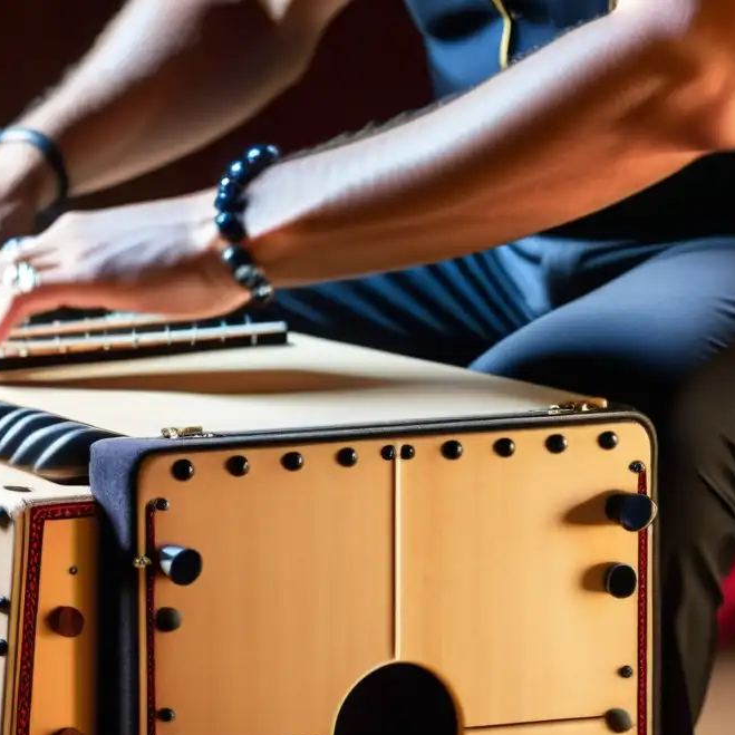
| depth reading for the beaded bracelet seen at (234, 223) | 1.38 m |
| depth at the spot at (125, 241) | 1.40 m |
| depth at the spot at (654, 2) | 1.30 m |
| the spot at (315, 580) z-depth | 1.26 m |
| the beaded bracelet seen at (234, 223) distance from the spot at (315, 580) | 0.21 m |
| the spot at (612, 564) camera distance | 1.30 m |
